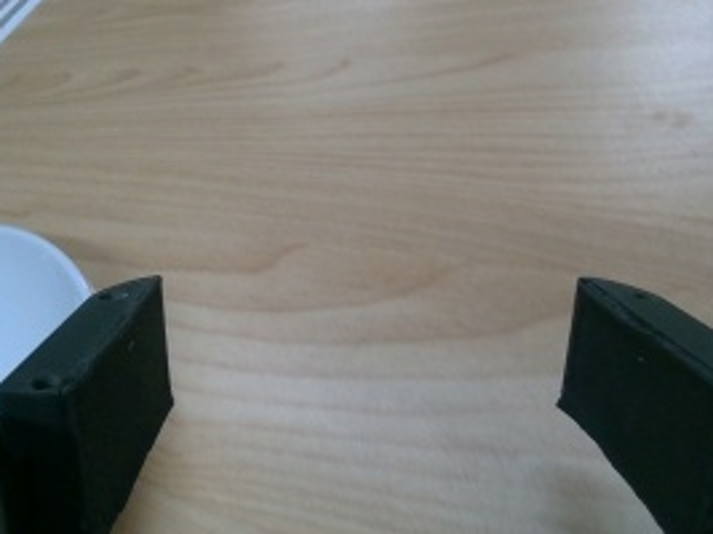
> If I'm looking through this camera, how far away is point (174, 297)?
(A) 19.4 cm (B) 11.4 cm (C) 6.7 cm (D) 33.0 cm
A
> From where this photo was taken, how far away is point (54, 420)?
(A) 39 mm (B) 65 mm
B
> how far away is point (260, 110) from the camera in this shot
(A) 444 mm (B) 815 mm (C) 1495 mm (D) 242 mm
D
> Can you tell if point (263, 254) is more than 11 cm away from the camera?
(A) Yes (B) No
A
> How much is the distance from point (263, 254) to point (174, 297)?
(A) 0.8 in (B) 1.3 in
B
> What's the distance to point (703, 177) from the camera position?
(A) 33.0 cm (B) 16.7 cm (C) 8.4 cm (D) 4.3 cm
B
